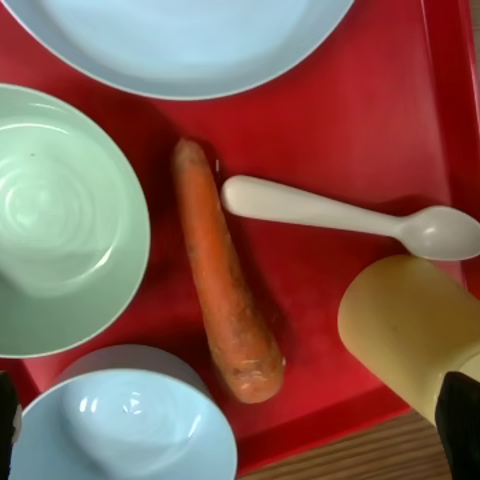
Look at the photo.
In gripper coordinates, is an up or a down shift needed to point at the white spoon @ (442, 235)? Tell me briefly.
The gripper should go down.

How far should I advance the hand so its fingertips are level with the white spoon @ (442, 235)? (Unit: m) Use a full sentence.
Ignoring sideways offset, the white spoon is ahead of the fingertips along the gripper's pointing direction by 0.154m.

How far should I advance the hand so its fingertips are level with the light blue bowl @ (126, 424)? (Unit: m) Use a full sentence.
Ignoring sideways offset, the light blue bowl @ (126, 424) is ahead of the fingertips along the gripper's pointing direction by 0.120m.

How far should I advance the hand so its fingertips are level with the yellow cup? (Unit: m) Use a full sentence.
Ignoring sideways offset, the yellow cup is ahead of the fingertips along the gripper's pointing direction by 0.092m.

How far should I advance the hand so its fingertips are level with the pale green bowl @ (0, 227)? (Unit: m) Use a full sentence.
Ignoring sideways offset, the pale green bowl @ (0, 227) is ahead of the fingertips along the gripper's pointing direction by 0.134m.

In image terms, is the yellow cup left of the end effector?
No

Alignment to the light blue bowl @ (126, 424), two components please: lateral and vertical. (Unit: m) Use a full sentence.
Depth aside, aligning with the light blue bowl @ (126, 424) needs a move of 0.065m to the left and 0.149m down.

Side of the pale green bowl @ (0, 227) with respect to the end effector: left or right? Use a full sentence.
To bring the tool in line with the pale green bowl @ (0, 227), nudge it left.

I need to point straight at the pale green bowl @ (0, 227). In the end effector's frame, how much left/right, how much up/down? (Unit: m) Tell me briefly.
You'd move 0.120m to the left and 0.020m down.

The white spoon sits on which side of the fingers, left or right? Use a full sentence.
To bring the tool in line with the white spoon, nudge it right.

